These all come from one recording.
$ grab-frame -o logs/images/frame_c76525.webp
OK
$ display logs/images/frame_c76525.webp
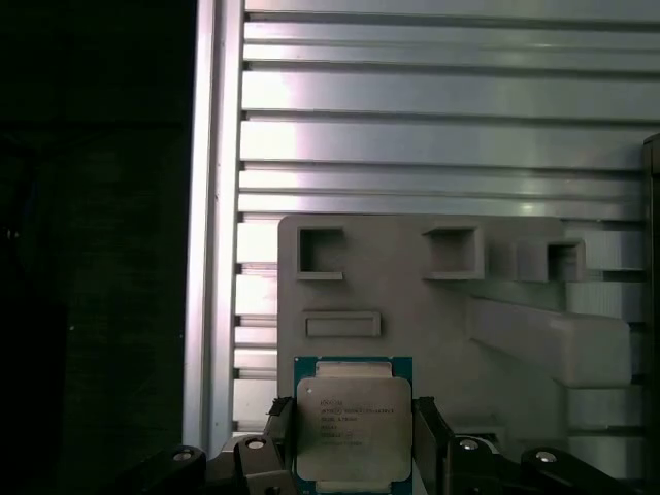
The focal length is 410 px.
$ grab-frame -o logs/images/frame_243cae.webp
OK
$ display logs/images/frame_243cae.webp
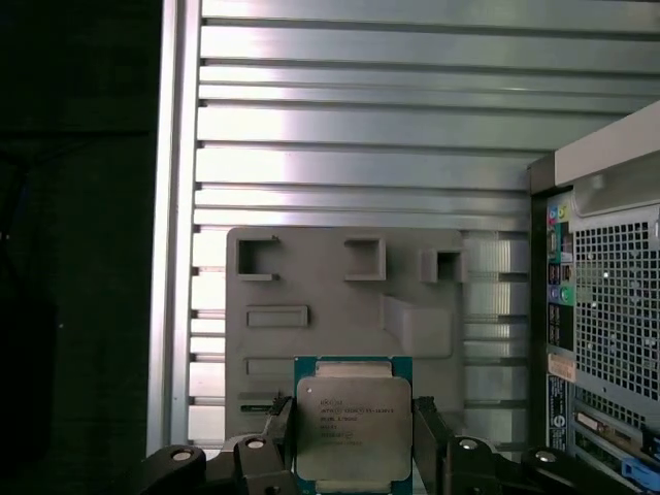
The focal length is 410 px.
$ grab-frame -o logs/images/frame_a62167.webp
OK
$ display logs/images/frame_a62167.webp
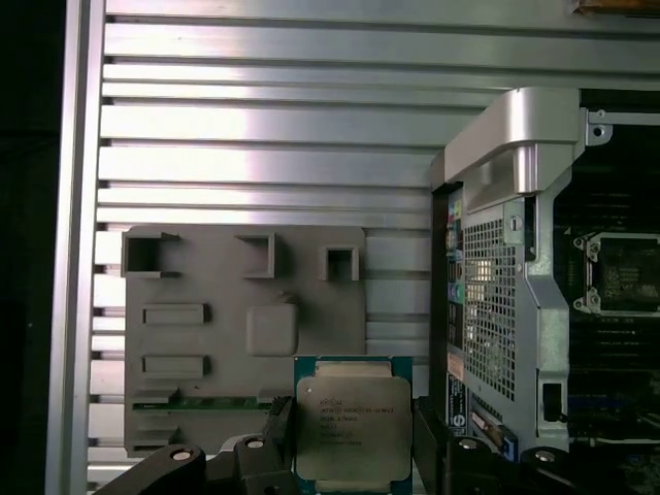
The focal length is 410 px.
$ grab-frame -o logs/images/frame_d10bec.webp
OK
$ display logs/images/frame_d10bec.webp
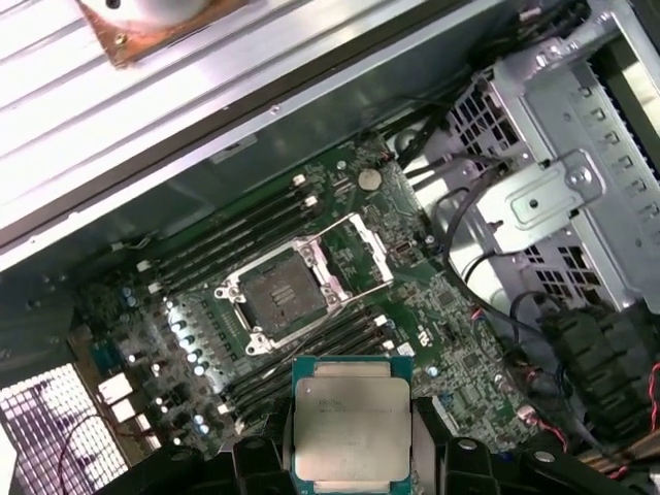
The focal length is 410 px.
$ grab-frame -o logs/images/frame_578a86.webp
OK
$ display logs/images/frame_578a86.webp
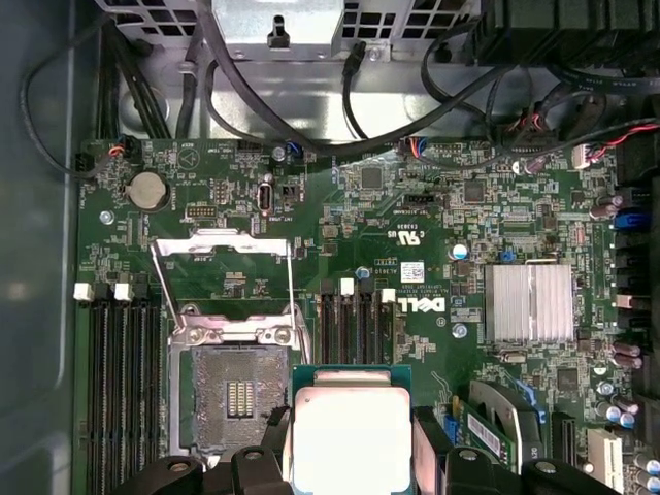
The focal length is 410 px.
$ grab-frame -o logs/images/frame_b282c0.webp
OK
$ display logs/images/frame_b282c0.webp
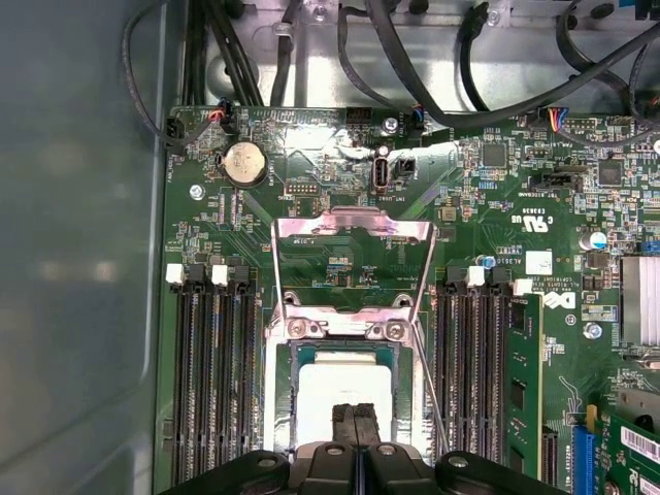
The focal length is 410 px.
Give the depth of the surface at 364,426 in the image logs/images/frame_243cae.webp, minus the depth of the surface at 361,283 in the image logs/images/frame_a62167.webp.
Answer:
-227 mm
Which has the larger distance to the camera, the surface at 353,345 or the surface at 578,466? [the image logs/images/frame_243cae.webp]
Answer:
the surface at 353,345
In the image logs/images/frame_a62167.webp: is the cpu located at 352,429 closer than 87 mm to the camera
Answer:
no
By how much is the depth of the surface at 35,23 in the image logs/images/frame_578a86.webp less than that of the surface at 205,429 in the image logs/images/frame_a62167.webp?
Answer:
173 mm
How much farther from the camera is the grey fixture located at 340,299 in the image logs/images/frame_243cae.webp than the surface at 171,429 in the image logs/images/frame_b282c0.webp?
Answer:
180 mm
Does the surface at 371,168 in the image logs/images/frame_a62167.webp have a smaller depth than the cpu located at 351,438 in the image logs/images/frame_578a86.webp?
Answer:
no
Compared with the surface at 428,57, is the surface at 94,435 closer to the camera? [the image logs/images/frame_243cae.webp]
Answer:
no
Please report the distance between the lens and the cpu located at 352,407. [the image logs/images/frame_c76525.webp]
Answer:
151 mm
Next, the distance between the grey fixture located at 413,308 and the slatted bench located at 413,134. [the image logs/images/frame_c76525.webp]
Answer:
134 mm
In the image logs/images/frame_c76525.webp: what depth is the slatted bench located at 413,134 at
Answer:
317 mm
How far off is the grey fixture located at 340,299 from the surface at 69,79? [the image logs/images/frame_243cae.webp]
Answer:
1279 mm
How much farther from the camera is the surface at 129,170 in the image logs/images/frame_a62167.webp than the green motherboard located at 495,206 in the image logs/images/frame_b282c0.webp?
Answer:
181 mm
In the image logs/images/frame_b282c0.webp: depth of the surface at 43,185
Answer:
118 mm
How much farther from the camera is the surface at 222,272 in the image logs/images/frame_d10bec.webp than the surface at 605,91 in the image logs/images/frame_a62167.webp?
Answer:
135 mm
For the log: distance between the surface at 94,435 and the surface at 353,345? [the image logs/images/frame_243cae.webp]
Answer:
1161 mm
